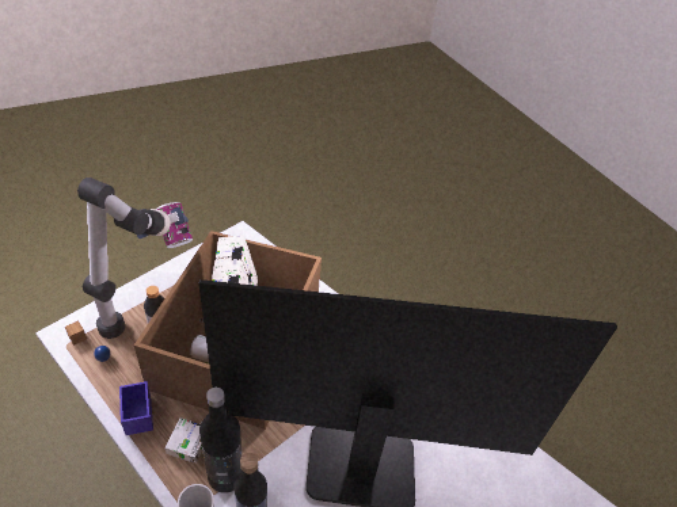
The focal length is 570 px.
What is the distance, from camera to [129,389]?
4.028 feet

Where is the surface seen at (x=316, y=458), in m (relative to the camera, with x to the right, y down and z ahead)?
(-0.049, 0.435, 1.192)

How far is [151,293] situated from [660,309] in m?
2.138

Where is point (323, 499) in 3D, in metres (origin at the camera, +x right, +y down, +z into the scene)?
(-0.033, 0.495, 1.131)

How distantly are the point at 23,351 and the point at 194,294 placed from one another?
1101 millimetres

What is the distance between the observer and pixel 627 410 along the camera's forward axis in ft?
7.026

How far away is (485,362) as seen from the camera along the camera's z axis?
92.7 centimetres

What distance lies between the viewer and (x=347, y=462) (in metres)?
1.194

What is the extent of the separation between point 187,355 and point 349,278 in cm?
122.7

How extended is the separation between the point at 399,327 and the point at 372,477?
1.459 feet

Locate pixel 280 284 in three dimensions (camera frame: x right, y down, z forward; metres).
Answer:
(-0.159, 0.083, 1.504)

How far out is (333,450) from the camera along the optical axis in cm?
121.0

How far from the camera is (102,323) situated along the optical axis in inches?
53.64

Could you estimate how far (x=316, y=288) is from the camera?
1453mm

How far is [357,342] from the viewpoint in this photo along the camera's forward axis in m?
0.915

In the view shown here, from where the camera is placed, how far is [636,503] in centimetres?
188.5

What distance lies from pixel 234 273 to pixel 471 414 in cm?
58.0

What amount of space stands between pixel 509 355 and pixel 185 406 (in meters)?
0.728
